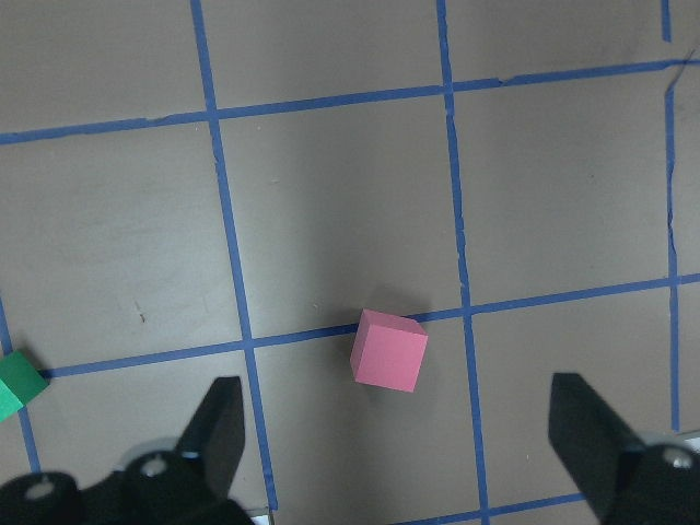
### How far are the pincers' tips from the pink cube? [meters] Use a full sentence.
The pink cube is located 0.331 m from the end effector's fingertips.

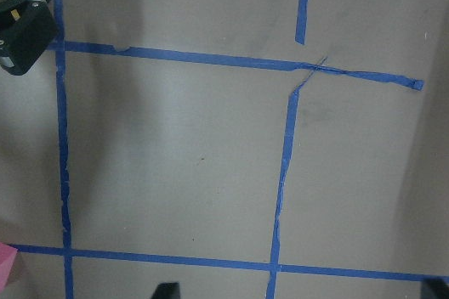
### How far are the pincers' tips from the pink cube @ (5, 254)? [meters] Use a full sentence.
The pink cube @ (5, 254) is located 0.421 m from the end effector's fingertips.

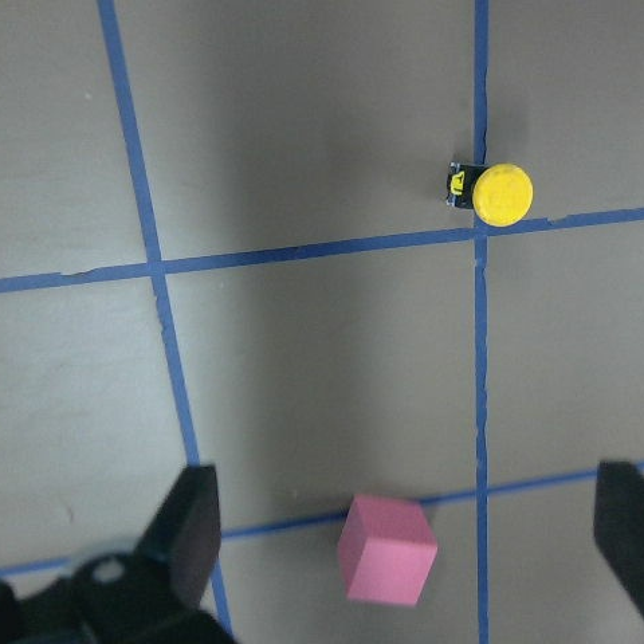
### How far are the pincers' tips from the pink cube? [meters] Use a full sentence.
The pink cube is located 0.347 m from the end effector's fingertips.

